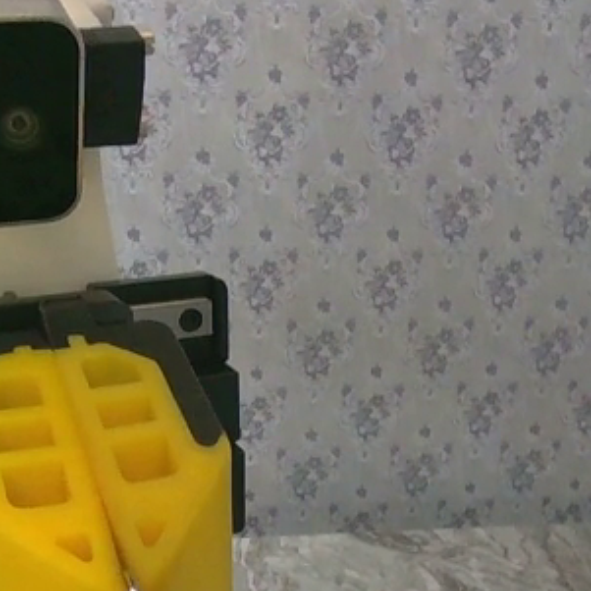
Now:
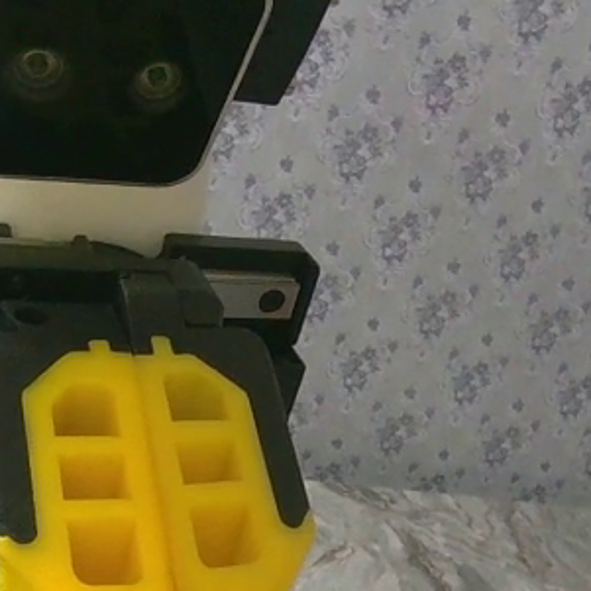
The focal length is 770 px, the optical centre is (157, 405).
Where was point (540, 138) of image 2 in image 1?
[506, 171]
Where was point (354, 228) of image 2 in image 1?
[341, 284]
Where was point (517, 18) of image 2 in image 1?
[461, 67]
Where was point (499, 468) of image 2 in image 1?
[528, 493]
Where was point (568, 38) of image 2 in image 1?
[513, 77]
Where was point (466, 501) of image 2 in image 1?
[499, 532]
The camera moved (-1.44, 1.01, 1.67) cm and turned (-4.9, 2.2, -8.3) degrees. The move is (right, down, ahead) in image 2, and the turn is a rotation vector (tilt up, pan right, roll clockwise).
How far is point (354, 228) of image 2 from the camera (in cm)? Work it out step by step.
In image 1: (341, 284)
Lens distortion: small
With the camera's turn undone = (341, 284) rotated by (4.9, -2.2, 8.3) degrees = (333, 243)
Disparity in x = 333 − 354 = -21 px
Pixels from centre = 333 − 157 = 176 px
Depth = (focal length × move right − pixels from centre × move ahead) / disparity = (770 × (-1.44) − 176 × 1.67) / (-21) = (-1108.8 − 293.92) / (-21) = -1402.72 / (-21) = 66.8 cm
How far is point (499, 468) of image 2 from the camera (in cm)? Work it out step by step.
In image 1: (528, 493)
Lens distortion: small
With the camera's turn undone = (528, 493) rotated by (4.9, -2.2, 8.3) degrees = (478, 475)
Disparity in x = 478 − 499 = -21 px
Pixels from centre = 478 − 157 = 321 px
Depth = (focal length × move right − pixels from centre × move ahead) / disparity = (770 × (-1.44) − 321 × 1.67) / (-21) = (-1108.8 − 536.07) / (-21) = -1644.87 / (-21) = 78.3 cm
